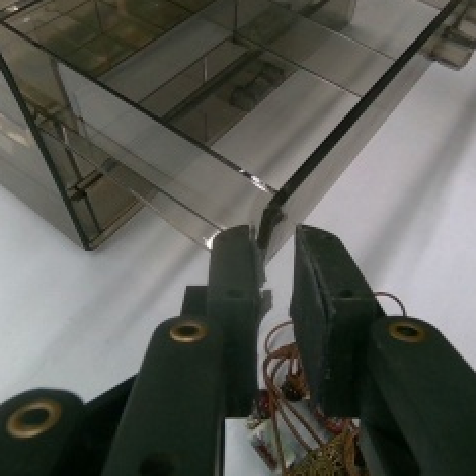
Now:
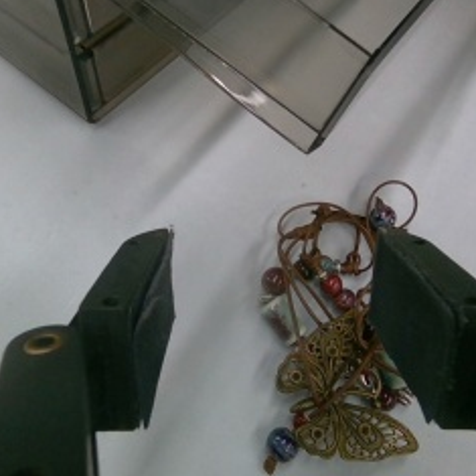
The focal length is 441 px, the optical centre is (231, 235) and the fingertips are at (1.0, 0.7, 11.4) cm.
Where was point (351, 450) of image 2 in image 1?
out of view
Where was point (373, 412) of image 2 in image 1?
out of view
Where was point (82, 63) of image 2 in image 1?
[74, 203]
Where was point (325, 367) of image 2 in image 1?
out of view
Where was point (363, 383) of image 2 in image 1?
out of view
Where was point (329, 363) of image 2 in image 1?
out of view
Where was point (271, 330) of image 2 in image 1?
[259, 457]
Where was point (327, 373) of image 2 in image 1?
out of view
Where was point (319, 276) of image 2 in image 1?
[305, 398]
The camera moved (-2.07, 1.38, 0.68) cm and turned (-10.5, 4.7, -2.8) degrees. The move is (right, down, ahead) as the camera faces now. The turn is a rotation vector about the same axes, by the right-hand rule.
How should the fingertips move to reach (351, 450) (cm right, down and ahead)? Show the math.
In image 1: out of view, so can't triangulate
Depth by eye ≈ 13.8 cm
Right of the camera = (x - centre x) * depth / focal length = (351 - 231) * 13.8 / 441 = 3.8 cm
Down from the camera = (y - centre y) * depth / focal length = (450 - 235) * 13.8 / 441 = 6.7 cm
From the fingertips = (right, down, depth) - fingertips = (3.8, 6.7, 13.8) - (1.0, 0.7, 11.4) = (2.8, 6.0, 2.4) cm
Would the fingertips close on that exact spot? no
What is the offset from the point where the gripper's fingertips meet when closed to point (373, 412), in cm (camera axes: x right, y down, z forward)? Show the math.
In image 1: out of view, so can't triangulate
Depth by eye ≈ 14.2 cm
Right of the camera = (x - centre x) * depth / focal length = (373 - 231) * 14.2 / 441 = 4.6 cm
Down from the camera = (y - centre y) * depth / focal length = (412 - 235) * 14.2 / 441 = 5.7 cm
From the fingertips = (right, down, depth) - fingertips = (4.6, 5.7, 14.2) - (1.0, 0.7, 11.4) = (3.6, 5.0, 2.8) cm
Would the fingertips close on that exact spot? no
